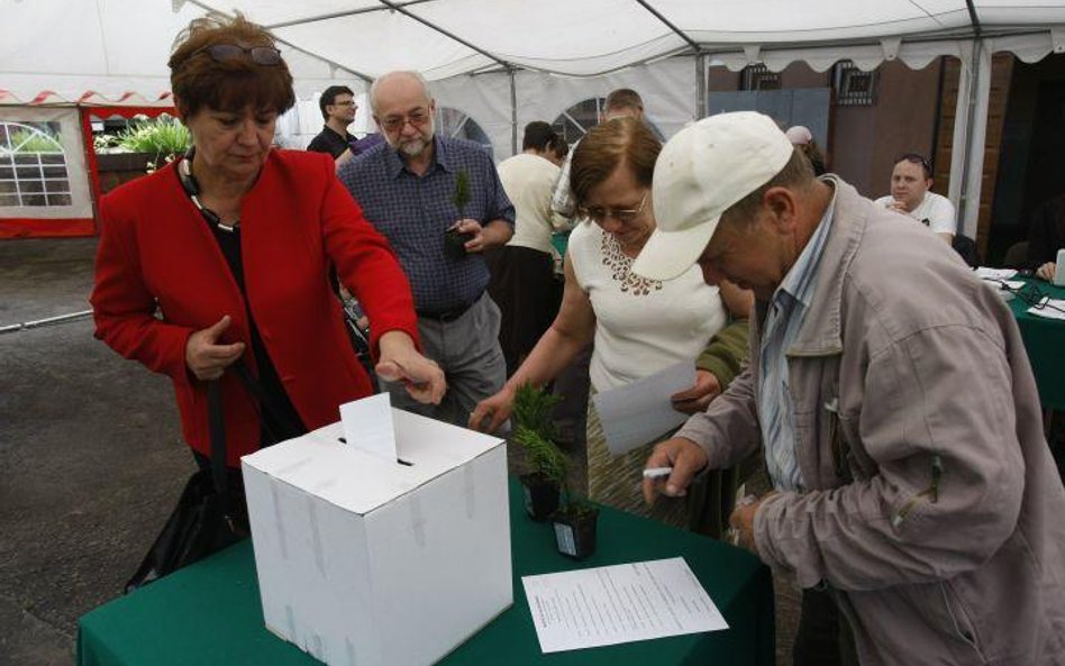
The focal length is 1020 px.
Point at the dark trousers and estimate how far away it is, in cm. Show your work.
Position in the image: (522, 299)
Edge pixels: (513, 373), (522, 247)
Size in pixels = sqrt((522 - 513)^2 + (373 - 247)^2) = 126 px
True size: about 53.9 cm
Distance = focal length * true size / size in pixels = 1020 * 53.9 / 126 = 436.3 cm
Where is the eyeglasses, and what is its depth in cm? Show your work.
Position in the image: (239, 52)
Edge pixels: (196, 51), (280, 56)
Size in pixels = sqrt((280 - 196)^2 + (56 - 51)^2) = 84 px
True size: about 13.8 cm
Distance = focal length * true size / size in pixels = 1020 * 13.8 / 84 = 167.6 cm
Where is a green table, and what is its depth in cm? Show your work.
Position in the image: (239, 632)
Edge pixels: (82, 627), (767, 593)
Size in pixels = sqrt((767 - 82)^2 + (627 - 593)^2) = 686 px
True size: about 100.4 cm
Distance = focal length * true size / size in pixels = 1020 * 100.4 / 686 = 149.3 cm
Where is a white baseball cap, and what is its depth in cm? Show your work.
Position in the image: (707, 185)
Edge pixels: (637, 273), (761, 113)
Size in pixels = sqrt((761 - 637)^2 + (273 - 113)^2) = 202 px
True size: about 26.1 cm
Distance = focal length * true size / size in pixels = 1020 * 26.1 / 202 = 131.8 cm
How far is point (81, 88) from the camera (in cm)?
501.2
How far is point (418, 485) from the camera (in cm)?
126.3
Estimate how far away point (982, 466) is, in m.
1.187
